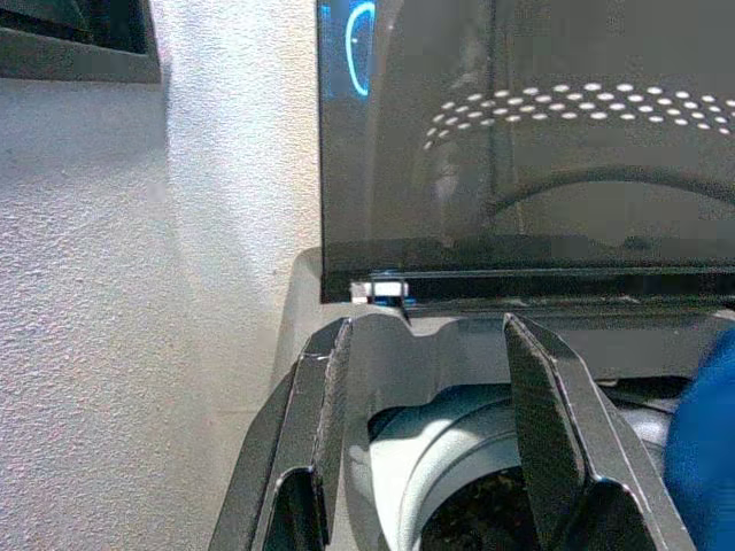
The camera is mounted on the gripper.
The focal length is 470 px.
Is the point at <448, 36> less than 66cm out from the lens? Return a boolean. true
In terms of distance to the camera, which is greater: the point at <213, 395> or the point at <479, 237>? the point at <213, 395>
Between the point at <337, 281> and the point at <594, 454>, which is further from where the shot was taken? the point at <337, 281>
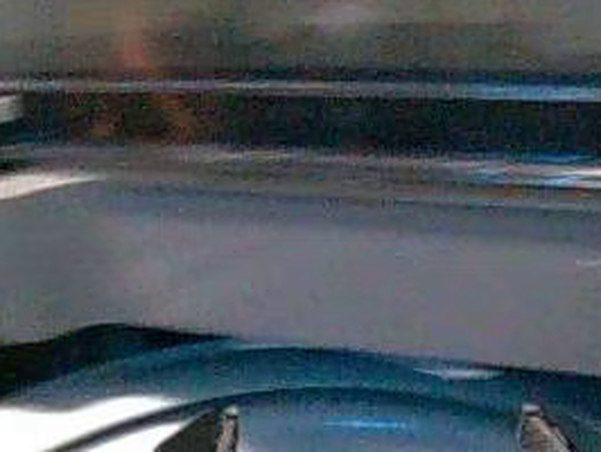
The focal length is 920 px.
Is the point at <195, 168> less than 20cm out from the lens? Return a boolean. false
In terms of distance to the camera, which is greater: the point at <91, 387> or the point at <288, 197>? the point at <91, 387>
